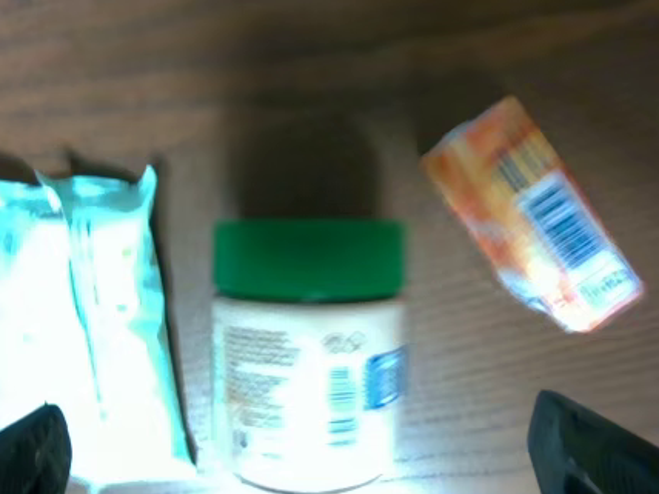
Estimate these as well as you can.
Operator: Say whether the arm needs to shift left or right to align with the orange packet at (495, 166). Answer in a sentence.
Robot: To line up with the orange packet at (495, 166), the gripper must shift right.
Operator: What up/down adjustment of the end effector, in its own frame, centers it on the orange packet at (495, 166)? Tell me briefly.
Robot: It's 0.034 m up in the gripper's frame.
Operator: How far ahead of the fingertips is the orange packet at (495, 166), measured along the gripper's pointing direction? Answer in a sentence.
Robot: Moving straight along its axis, the tool tip reaches the level of the orange packet at (495, 166) after 0.078 m.
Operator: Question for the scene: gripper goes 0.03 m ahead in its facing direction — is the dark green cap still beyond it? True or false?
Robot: true
